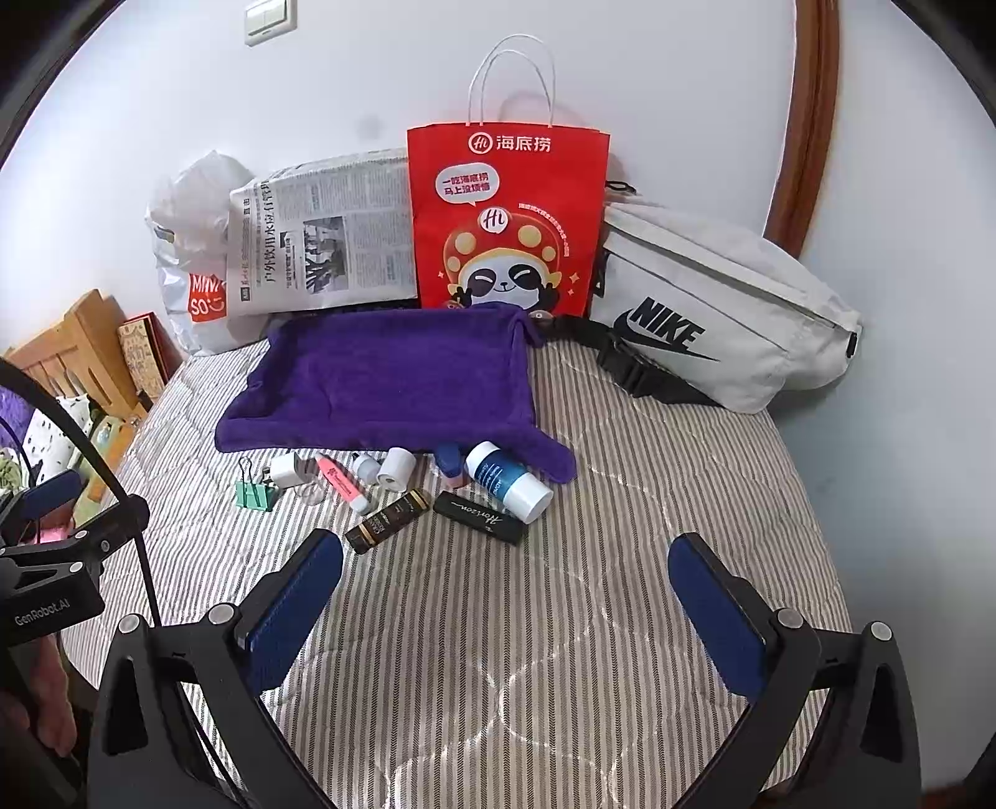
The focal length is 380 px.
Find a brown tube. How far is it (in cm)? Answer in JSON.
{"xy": [389, 519], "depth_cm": 30.9}
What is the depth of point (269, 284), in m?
0.411
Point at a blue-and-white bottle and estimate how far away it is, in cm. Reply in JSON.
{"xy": [508, 481], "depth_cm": 31.1}
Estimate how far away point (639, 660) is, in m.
0.236
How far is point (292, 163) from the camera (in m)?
0.414
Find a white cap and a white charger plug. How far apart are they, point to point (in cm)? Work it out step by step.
White cap: pixel (535, 500), depth ≈ 30.0 cm
White charger plug: pixel (285, 469), depth ≈ 32.3 cm
Offset across the image ≈ 23.6 cm
Depth offset = 32.3 - 30.0 = 2.3 cm
Distance = sqrt(offset across the image^2 + depth offset^2) = sqrt(23.6^2 + 2.3^2) = 23.7 cm
